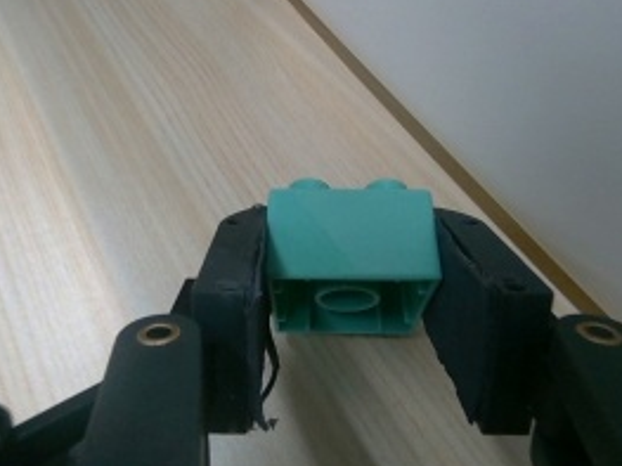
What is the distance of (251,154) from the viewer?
14.9cm

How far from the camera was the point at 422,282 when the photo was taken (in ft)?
0.286

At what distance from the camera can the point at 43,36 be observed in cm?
17.8

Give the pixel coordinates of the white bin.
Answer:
(568, 83)

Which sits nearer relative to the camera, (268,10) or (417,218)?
(417,218)

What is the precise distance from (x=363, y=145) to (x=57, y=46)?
0.114m

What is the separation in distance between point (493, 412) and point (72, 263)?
0.109 m

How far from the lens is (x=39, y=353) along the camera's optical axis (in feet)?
0.403

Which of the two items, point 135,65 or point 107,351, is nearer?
point 107,351

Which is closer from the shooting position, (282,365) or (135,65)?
(282,365)

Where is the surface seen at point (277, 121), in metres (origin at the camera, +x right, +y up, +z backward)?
(-0.010, 0.034, -0.155)

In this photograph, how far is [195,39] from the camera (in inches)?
6.86

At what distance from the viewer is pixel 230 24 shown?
0.581 ft

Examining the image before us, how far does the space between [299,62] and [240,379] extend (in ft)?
0.402

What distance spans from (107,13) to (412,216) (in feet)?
0.506

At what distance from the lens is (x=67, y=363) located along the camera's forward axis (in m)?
0.122

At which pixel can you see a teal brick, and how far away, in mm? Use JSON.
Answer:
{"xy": [351, 256], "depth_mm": 81}

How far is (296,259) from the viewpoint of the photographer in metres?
0.082

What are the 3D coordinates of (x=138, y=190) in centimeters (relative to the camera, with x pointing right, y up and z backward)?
(-4.9, 1.2, -14.5)
